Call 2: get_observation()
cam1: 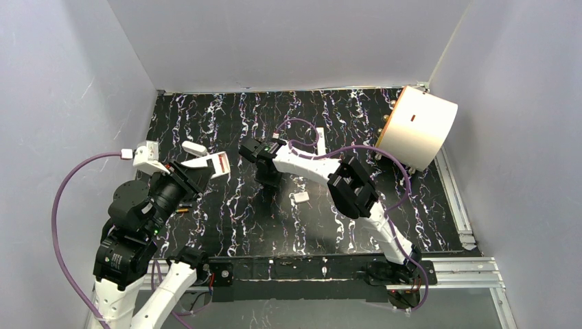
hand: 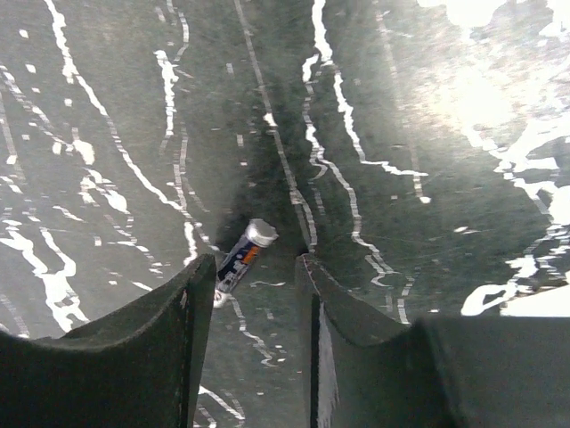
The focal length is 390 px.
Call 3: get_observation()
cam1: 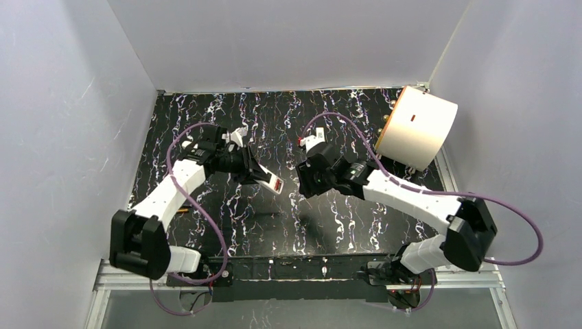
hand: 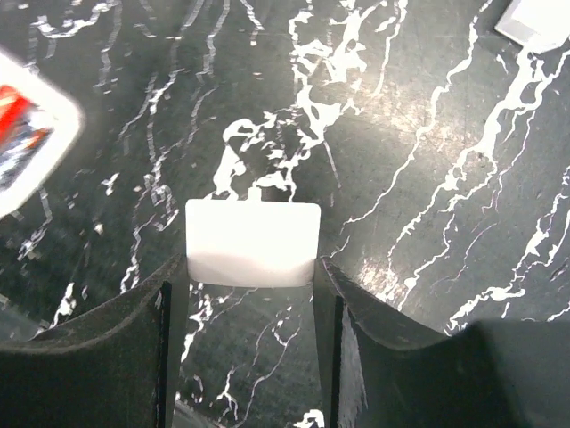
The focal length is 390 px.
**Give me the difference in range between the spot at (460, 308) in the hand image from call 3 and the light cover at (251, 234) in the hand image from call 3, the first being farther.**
4.6 inches.

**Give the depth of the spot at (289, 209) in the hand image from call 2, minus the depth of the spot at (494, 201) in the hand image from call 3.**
-3.9 inches.

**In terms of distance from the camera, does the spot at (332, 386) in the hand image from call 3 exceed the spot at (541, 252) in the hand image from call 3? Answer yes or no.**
No.

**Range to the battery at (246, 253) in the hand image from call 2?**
5.9 inches.

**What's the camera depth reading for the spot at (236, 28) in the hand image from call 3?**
9.2 inches.

